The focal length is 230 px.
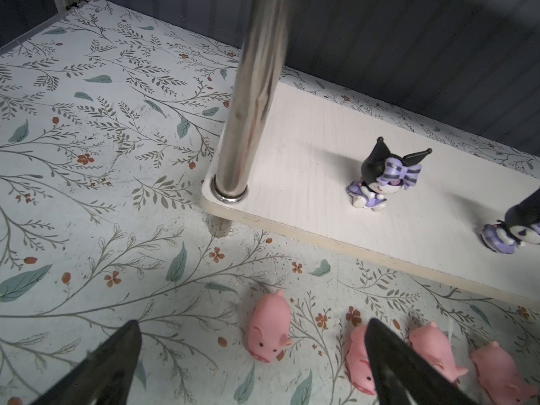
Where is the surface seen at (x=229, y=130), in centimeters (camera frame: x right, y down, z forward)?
(-2.4, -3.9, 13.1)

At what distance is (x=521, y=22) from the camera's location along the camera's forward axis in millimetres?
435

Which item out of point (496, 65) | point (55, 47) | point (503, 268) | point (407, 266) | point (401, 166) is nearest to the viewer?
point (401, 166)

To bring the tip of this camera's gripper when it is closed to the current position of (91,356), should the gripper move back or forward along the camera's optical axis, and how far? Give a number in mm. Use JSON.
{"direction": "back", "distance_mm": 26}

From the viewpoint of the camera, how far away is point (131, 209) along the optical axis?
0.694ft

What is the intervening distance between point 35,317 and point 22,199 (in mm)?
101

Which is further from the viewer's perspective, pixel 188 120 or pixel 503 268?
pixel 188 120

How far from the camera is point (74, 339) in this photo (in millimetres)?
151

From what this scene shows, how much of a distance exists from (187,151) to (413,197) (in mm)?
257

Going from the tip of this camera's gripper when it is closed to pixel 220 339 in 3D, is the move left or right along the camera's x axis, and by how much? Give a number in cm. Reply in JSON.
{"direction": "left", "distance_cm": 3.2}

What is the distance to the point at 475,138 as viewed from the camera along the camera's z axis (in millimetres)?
557

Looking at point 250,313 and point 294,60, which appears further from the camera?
point 294,60

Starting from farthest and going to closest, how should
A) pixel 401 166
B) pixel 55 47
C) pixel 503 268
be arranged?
pixel 55 47 > pixel 503 268 > pixel 401 166

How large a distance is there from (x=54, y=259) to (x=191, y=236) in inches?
4.28

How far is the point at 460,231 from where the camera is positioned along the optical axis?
0.800 feet

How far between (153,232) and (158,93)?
0.669ft

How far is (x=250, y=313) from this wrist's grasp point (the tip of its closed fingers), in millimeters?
113

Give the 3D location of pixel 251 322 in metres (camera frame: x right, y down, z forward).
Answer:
(-0.015, 0.089, 0.180)

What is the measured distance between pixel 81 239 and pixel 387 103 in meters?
0.582

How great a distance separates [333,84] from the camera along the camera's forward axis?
48.9cm

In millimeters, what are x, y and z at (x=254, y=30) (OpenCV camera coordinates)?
(-6, -64, 91)

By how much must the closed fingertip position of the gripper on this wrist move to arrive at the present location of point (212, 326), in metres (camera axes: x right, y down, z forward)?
(-0.040, 0.044, 0.090)

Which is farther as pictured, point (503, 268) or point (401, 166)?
point (503, 268)

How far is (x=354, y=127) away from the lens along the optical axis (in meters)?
0.289

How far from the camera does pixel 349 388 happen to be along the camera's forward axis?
0.194m

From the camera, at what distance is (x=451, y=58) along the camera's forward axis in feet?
1.576

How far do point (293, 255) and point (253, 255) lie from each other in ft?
0.144
